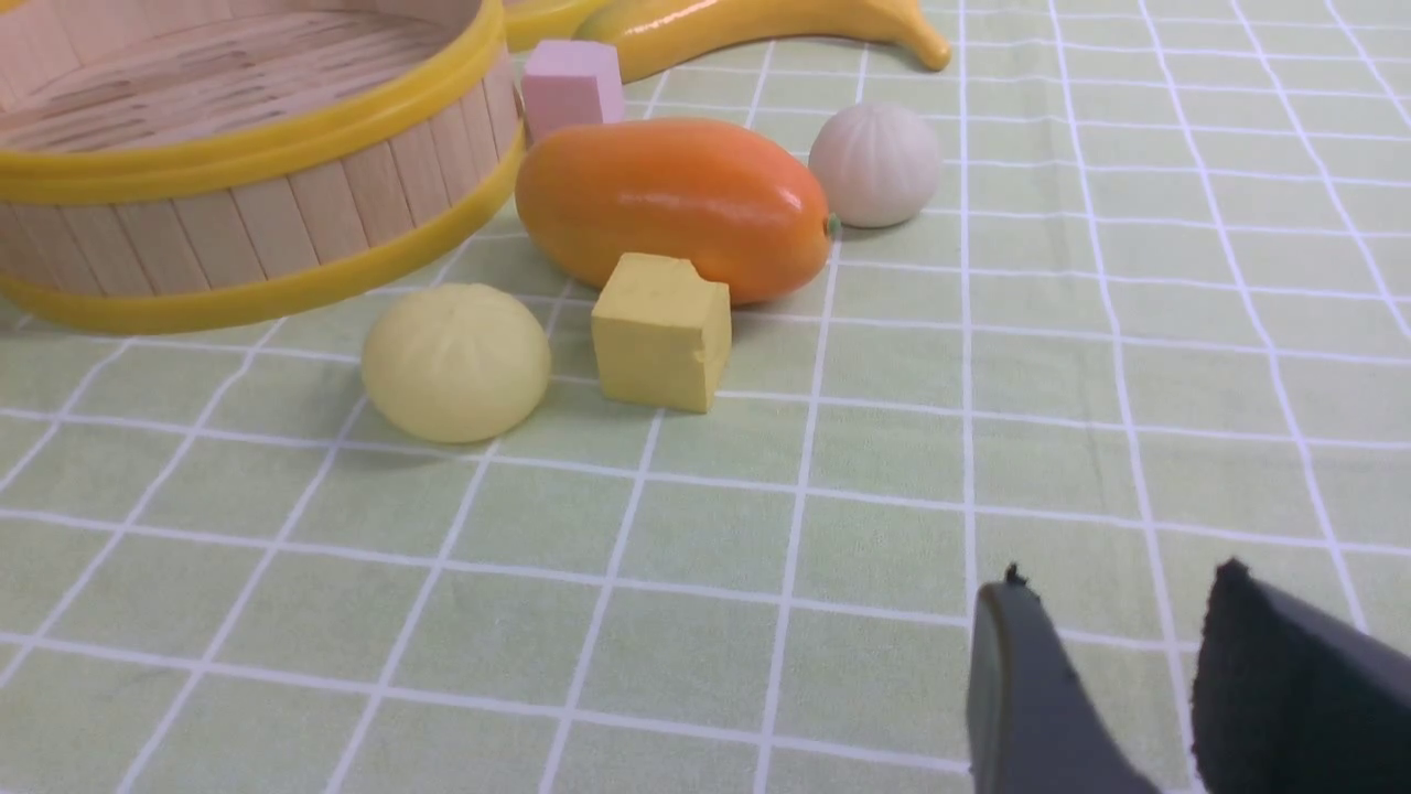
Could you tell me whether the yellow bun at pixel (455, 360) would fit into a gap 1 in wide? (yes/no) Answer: no
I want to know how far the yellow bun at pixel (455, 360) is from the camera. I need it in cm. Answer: Close to 29 cm.
